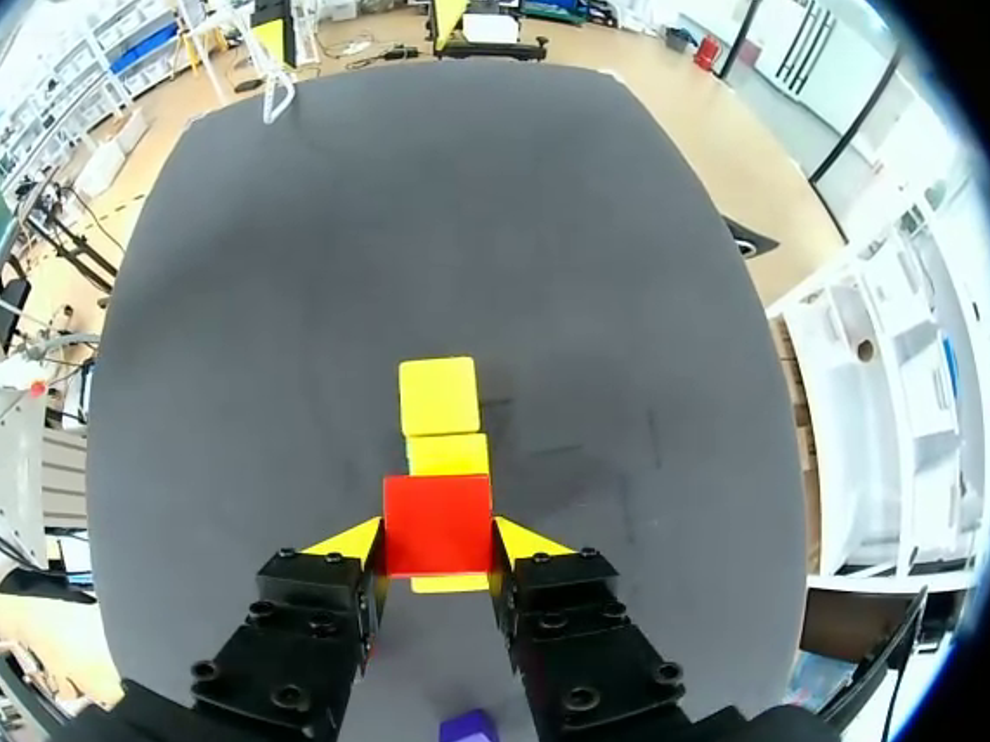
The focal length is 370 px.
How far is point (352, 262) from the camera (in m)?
0.264
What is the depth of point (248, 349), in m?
0.245
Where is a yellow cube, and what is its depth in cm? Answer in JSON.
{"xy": [437, 394], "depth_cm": 14.2}
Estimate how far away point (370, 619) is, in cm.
7.9
